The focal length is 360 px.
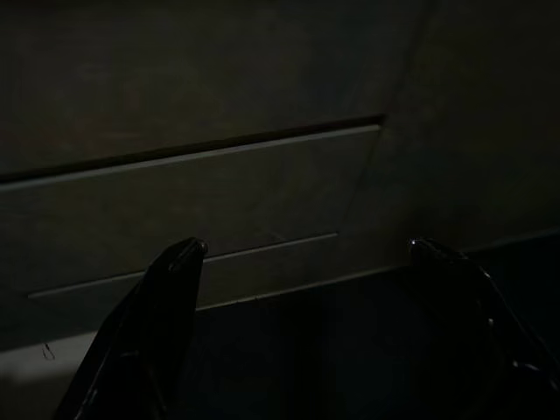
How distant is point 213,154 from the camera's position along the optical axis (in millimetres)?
313

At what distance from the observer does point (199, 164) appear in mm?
316

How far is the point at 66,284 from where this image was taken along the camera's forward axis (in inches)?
16.41

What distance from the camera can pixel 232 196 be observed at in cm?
37.6

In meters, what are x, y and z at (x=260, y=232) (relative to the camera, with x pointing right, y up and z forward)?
(-0.029, -0.029, 0.467)

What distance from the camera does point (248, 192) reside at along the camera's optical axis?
0.380m

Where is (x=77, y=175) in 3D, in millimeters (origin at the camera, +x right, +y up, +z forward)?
(-162, 27, 280)

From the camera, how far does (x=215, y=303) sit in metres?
0.663

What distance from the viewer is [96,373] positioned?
0.206 ft

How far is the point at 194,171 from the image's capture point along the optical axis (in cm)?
32.2

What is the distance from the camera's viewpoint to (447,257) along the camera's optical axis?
93 mm
